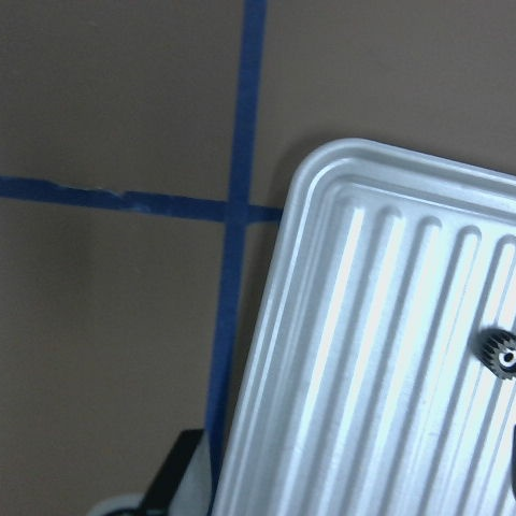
How far must I push the gripper forward so the fingertips line up with the silvery ribbed tray located at (372,413)? In centimeters, please.
=> 8.9 cm
Test item: indicate whether the silvery ribbed tray located at (372,413) is located left or right of the gripper.
=> right
